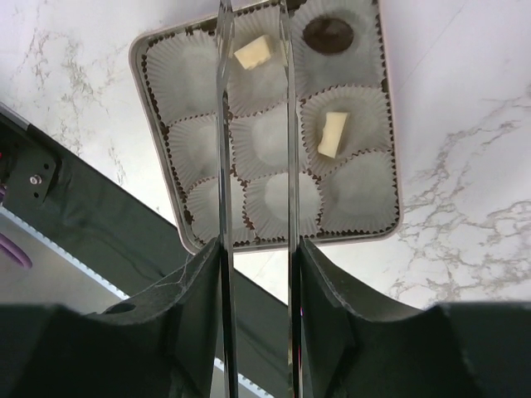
fingertip-to-dark brown chocolate at (327,35) lateral offset: 5.0 centimeters to the right.
camera depth of the cream-white chocolate at (336,119): 25.0 centimeters.
the cream-white chocolate at (336,119) left-right relation to gripper: Right.
distance camera to the dark brown chocolate at (327,35): 23.7 centimeters.
